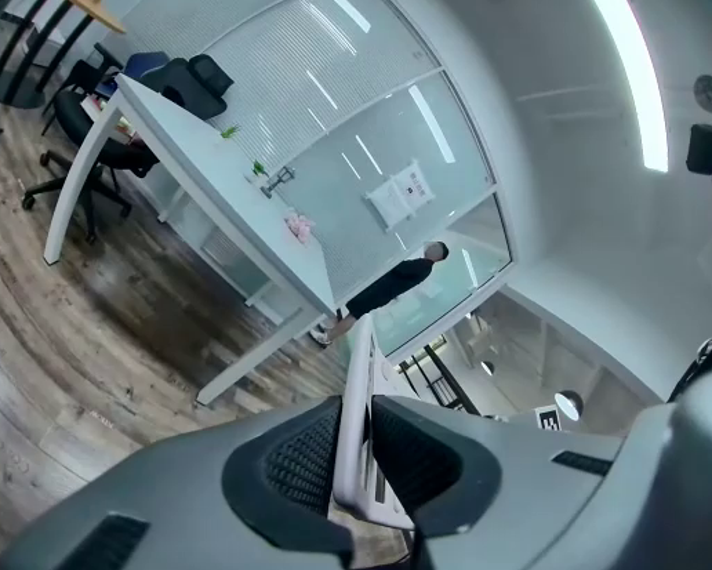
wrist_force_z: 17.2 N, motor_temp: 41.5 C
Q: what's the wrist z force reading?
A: The wrist z force reads 17.2 N.
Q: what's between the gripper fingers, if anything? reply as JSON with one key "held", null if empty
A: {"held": "flat white piece with slots in it"}
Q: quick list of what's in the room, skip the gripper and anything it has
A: white desk, office chairs, person, glass wall, small plants, ceiling lights
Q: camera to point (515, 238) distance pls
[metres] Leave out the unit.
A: 2.04
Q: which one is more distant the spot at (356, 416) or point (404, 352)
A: point (404, 352)
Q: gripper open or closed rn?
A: nearly closed
